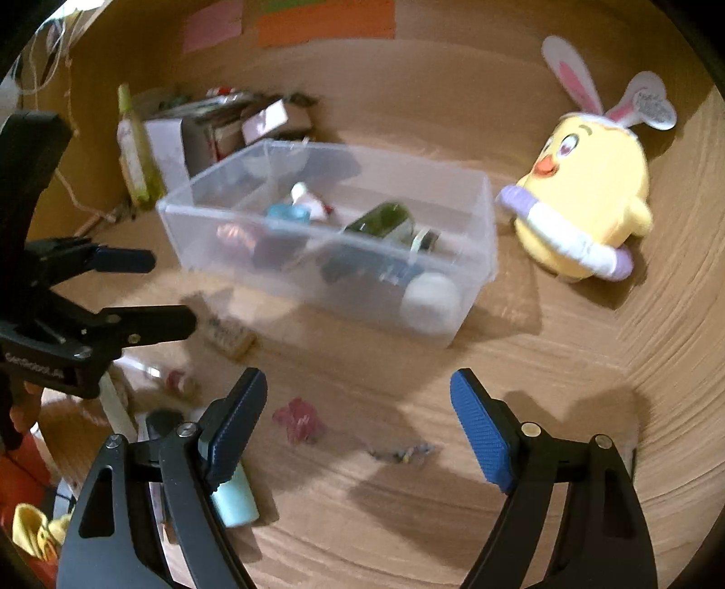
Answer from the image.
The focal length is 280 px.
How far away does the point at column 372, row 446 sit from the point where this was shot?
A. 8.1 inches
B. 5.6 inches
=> B.
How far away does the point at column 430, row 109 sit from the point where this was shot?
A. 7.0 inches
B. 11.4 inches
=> B.
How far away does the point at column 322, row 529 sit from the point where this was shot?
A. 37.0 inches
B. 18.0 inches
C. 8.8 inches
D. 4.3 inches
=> D.
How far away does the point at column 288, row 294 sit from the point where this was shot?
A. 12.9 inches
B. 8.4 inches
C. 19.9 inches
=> B.
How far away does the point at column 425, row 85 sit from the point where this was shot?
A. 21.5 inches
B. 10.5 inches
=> B.
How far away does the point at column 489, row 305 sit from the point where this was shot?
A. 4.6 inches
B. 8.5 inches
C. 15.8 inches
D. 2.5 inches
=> B.
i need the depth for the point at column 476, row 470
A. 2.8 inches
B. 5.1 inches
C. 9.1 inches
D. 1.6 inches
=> B.
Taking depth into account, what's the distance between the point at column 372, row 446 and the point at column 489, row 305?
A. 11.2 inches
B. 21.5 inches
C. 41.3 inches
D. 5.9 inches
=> D.
